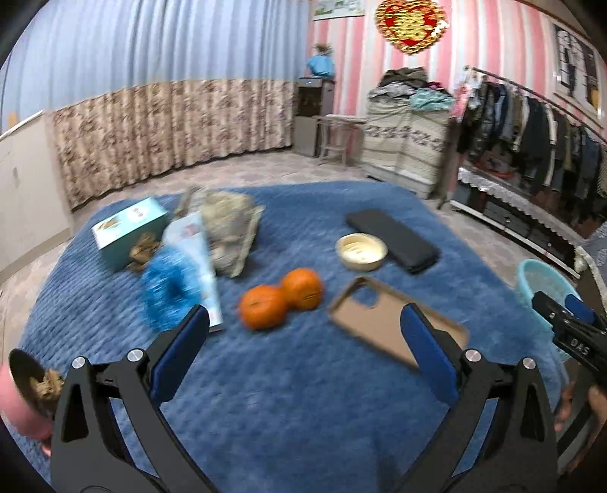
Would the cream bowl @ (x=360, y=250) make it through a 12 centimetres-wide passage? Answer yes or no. yes
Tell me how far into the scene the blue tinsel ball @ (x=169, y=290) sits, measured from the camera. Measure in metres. It's 0.185 metres away.
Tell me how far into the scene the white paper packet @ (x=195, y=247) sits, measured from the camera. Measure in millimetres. The camera is 249 millimetres from the white paper packet @ (x=195, y=247).
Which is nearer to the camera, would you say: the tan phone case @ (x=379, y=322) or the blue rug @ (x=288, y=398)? The closer one is the blue rug.
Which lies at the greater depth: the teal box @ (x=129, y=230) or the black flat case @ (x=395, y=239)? The farther one is the black flat case.
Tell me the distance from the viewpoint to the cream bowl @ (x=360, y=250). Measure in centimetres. 30.9 centimetres from the camera.
